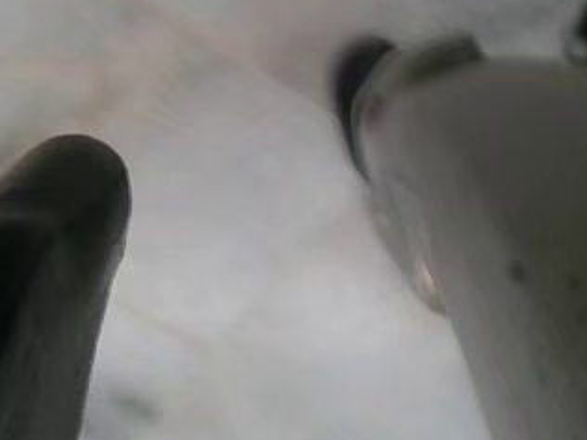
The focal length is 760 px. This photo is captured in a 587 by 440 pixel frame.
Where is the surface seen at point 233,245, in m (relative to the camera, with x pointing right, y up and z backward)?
(-0.047, -0.019, -0.602)

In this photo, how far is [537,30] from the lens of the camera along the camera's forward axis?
1.843 feet

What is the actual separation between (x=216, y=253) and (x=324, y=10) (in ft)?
0.676

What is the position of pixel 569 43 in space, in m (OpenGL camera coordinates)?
(0.213, 0.135, -0.565)

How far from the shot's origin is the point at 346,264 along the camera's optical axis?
1.998ft

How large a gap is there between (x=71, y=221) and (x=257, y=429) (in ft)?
1.931

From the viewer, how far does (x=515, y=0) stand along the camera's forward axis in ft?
1.820

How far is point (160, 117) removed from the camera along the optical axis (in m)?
0.575

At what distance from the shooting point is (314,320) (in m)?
0.620

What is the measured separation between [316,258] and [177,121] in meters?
0.153

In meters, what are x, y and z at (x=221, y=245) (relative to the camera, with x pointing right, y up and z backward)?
(-0.056, -0.019, -0.602)

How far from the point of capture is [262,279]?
2.001ft

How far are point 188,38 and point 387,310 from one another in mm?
267

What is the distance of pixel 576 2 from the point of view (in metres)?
0.556

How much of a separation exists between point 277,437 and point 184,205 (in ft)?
0.688

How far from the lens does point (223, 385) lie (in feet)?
2.075

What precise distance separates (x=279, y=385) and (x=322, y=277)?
0.097 meters

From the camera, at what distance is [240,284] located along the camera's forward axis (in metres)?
0.610
